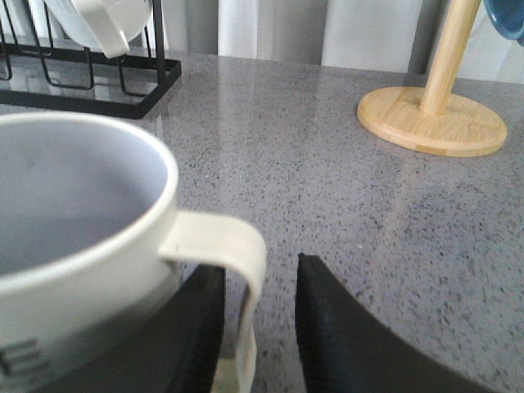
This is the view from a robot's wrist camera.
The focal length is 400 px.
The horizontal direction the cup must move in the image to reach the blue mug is right.
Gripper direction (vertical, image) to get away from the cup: down.
